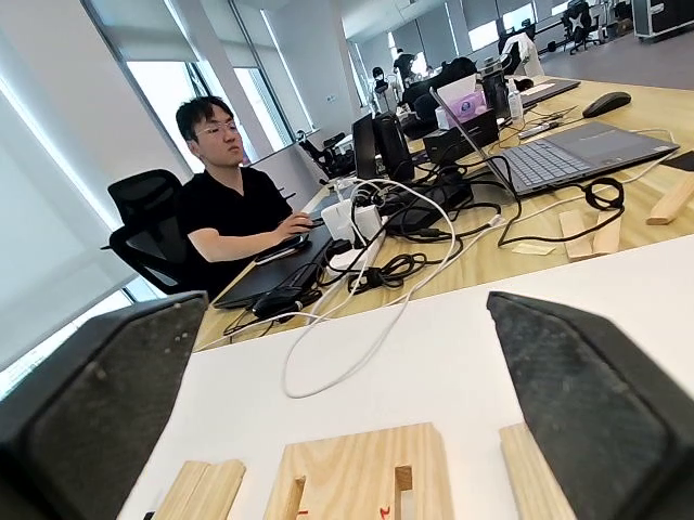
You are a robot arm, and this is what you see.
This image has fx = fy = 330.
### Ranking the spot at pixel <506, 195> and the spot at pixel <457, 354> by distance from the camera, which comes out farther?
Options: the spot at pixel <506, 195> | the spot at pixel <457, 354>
the spot at pixel <506, 195>

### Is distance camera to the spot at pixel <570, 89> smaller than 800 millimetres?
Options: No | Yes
No

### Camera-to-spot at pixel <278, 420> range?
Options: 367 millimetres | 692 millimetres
367 millimetres

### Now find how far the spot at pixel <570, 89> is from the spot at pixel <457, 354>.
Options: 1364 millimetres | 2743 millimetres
1364 millimetres

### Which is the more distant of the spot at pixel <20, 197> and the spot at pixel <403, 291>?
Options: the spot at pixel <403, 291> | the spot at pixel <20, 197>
the spot at pixel <20, 197>

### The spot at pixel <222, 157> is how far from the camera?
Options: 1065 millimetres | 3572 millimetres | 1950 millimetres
1065 millimetres

